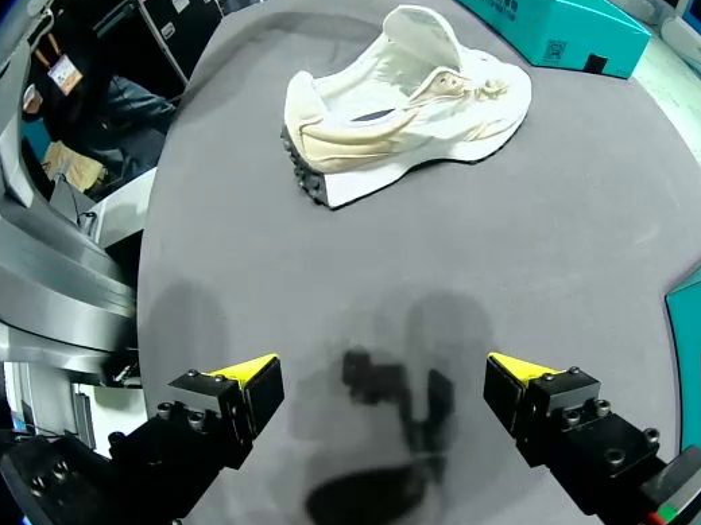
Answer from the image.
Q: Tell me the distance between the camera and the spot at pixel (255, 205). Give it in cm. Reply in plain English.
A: The spot at pixel (255, 205) has a depth from the camera of 29.2 cm.
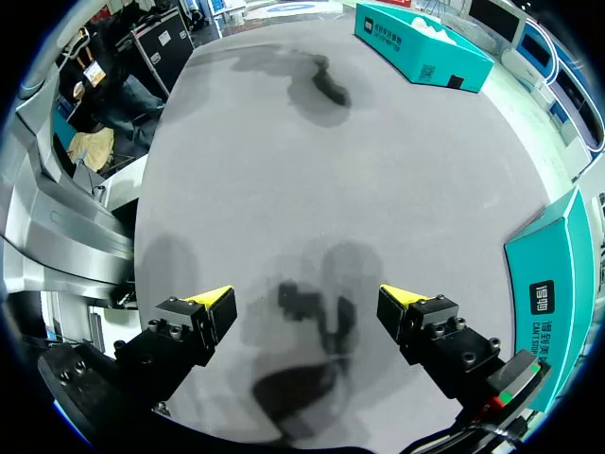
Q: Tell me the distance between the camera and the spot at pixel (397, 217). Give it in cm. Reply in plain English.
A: The spot at pixel (397, 217) has a depth from the camera of 24.4 cm.
